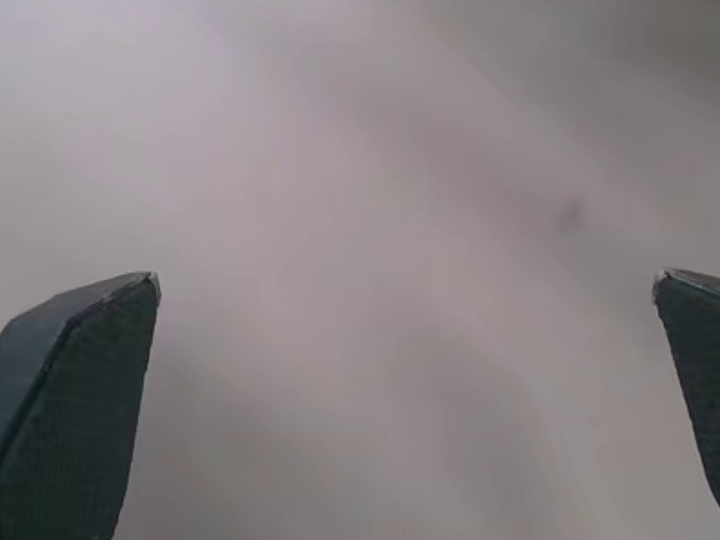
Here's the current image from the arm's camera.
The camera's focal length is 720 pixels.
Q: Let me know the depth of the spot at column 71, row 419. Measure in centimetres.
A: The spot at column 71, row 419 sits about 7.0 centimetres away.
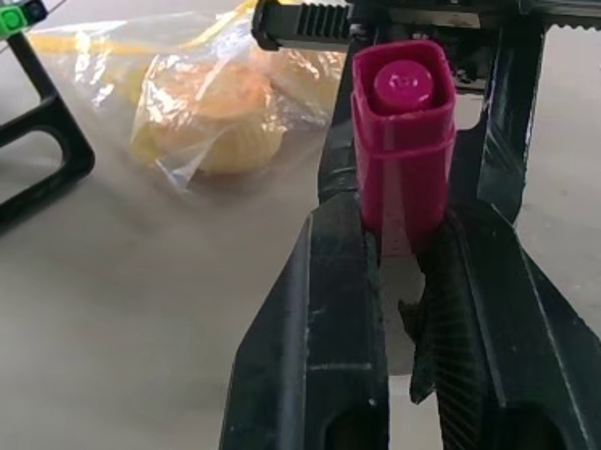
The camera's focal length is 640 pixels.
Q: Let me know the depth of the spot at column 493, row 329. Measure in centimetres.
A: The spot at column 493, row 329 sits about 6.5 centimetres away.
